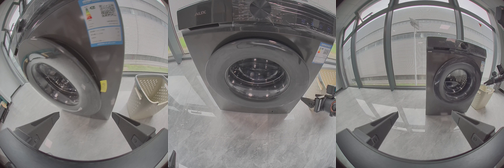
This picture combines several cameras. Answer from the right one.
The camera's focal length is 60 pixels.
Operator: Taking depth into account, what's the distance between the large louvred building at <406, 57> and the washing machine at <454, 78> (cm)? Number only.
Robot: 101.9
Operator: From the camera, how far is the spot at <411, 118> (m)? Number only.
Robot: 0.656
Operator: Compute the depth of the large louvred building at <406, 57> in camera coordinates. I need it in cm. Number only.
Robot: 110.2
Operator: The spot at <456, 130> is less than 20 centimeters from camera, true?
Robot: No.
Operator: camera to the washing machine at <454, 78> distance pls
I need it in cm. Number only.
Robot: 45.1
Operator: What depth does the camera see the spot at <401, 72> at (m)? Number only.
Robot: 1.253
